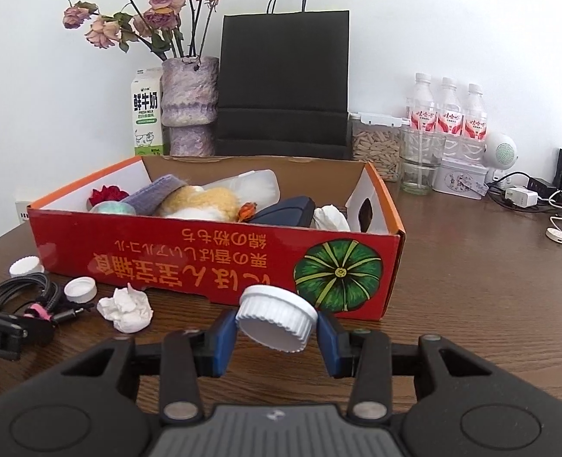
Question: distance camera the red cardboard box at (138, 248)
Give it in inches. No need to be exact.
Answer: about 9 inches

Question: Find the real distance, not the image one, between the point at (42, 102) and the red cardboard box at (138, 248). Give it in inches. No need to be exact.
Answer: about 40 inches

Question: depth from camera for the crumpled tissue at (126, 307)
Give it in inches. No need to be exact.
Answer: about 8 inches

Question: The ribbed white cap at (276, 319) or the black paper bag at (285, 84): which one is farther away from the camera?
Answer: the black paper bag

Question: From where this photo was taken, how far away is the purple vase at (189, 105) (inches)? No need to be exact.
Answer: about 24 inches

